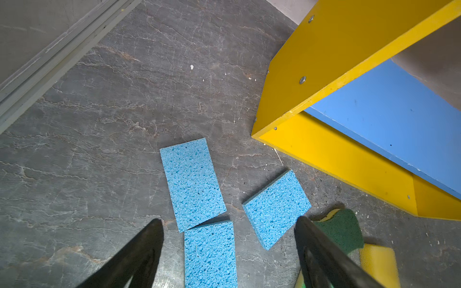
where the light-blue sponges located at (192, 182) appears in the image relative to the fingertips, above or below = above
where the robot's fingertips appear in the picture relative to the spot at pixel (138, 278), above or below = above
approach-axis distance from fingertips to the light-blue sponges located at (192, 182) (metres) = 0.134
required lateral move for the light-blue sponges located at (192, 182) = left
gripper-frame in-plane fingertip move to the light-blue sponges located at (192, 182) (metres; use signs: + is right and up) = (-0.059, -0.084)
